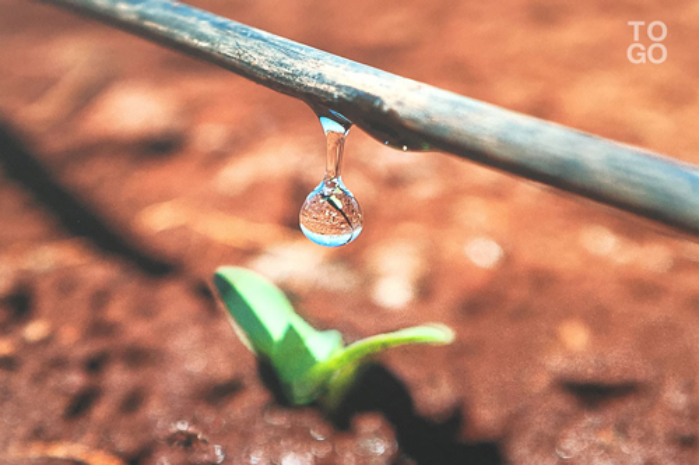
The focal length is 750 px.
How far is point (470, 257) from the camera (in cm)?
11.2
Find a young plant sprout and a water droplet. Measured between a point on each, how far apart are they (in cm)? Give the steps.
Young plant sprout: at (301, 342), depth ≈ 9.1 cm
Water droplet: at (332, 193), depth ≈ 7.6 cm
Offset across the image ≈ 1.8 cm
Depth offset = 9.1 - 7.6 = 1.5 cm
Straight-line distance = √(offset across the image² + depth offset²) = √(1.8² + 1.5²) = 2.3 cm
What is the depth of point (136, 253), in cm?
11.2
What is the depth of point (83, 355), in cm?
9.6
